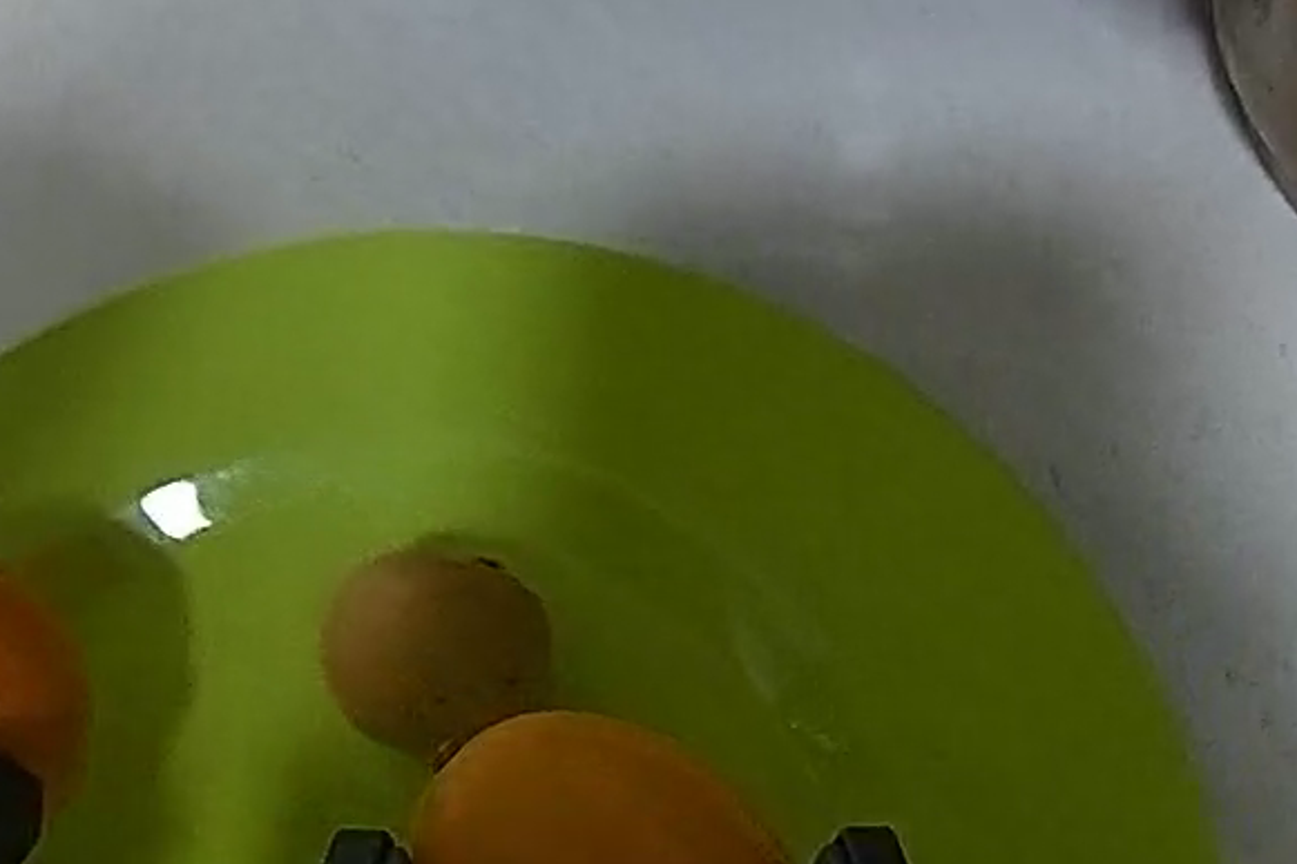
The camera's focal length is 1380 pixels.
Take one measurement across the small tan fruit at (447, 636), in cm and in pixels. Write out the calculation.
Physical span ≈ 3.0 cm
Edge pixels: (332, 700), (532, 590)
Span in pixels = sqrt((532 - 332)^2 + (700 - 590)^2) = 228 px
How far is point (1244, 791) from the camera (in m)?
0.168
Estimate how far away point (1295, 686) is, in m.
0.174
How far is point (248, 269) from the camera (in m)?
0.207
